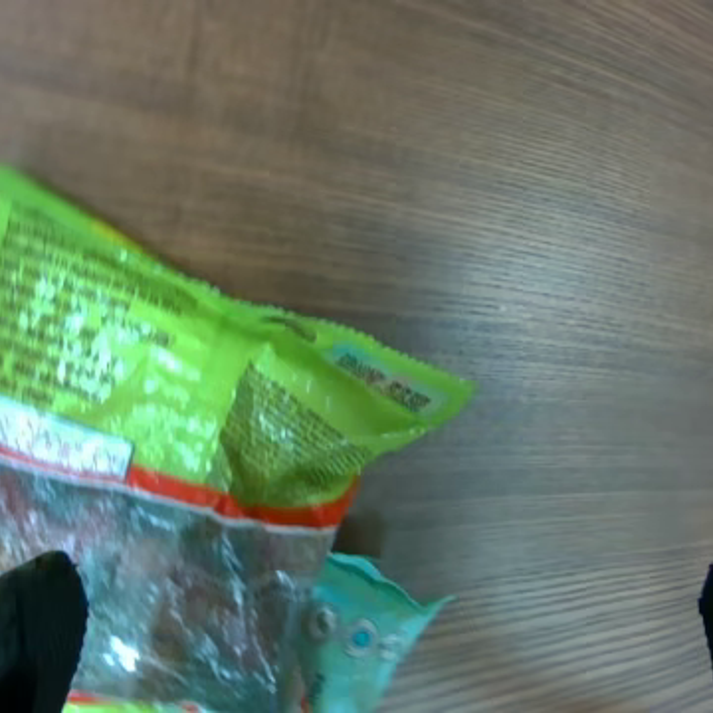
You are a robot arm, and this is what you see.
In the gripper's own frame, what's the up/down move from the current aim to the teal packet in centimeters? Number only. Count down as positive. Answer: +11.7
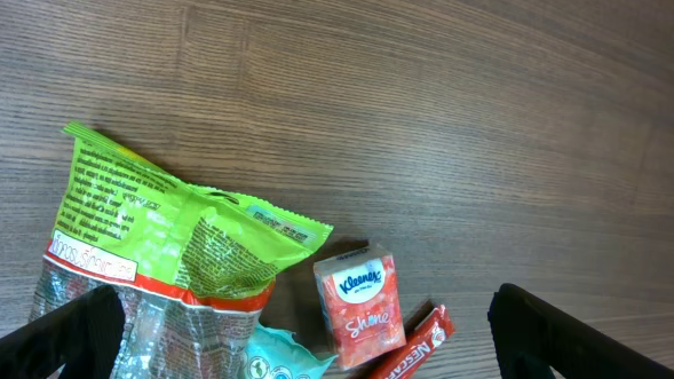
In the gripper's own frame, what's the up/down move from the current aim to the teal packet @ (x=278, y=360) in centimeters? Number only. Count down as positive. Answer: +13.3
